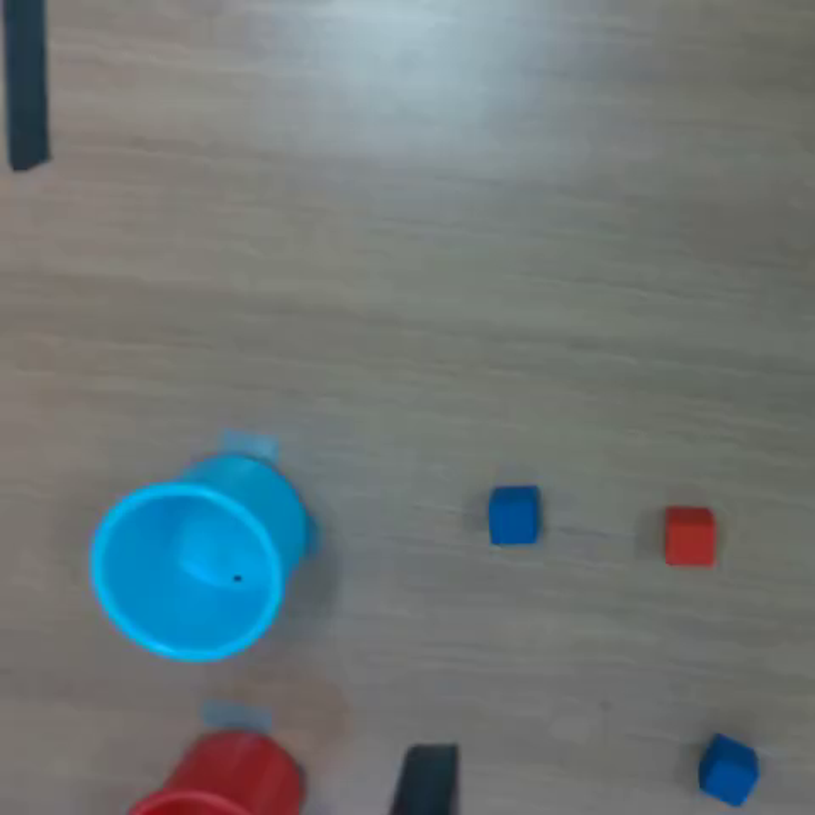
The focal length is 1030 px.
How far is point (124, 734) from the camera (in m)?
0.653
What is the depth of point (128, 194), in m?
0.559
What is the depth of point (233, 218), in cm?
55.8
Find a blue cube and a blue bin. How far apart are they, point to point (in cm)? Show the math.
Blue cube: pixel (730, 763), depth ~ 60.0 cm
Blue bin: pixel (194, 556), depth ~ 60.8 cm
Gap in the image plane ~ 33.2 cm
Depth gap = 60.8 - 60.0 = 0.8 cm
Total distance = sqrt(gap in the image plane**2 + depth gap**2) = sqrt(33.2**2 + 0.8**2) = 33.2 cm
